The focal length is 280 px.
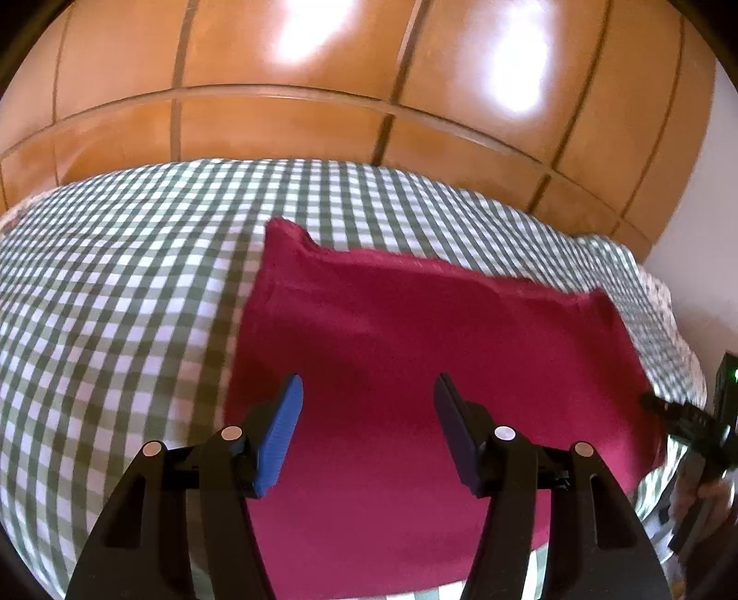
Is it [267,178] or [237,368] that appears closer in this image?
[237,368]

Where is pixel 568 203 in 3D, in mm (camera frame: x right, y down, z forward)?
(518, -277, 573)

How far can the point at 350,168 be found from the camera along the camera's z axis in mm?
429

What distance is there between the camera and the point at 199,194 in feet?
1.029

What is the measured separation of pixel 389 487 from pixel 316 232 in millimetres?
257

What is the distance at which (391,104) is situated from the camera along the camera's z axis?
40.0cm

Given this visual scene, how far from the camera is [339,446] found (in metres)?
0.147

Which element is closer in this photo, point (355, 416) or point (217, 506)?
point (217, 506)

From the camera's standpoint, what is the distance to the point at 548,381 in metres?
0.213

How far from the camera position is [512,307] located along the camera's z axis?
259 millimetres

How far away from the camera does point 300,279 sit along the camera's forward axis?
221 millimetres

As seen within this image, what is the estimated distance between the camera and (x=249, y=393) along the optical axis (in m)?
0.154

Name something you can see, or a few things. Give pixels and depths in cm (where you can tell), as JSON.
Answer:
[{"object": "dark red cloth", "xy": [415, 360], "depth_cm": 19.9}, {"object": "green-checked bedspread", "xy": [116, 286]}]

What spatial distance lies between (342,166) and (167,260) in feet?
1.049

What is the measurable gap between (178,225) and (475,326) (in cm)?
32.7

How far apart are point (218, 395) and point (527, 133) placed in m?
0.659

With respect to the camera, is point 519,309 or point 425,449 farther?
point 519,309

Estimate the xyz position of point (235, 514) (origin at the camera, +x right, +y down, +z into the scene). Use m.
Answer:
(-0.030, 0.045, 0.046)
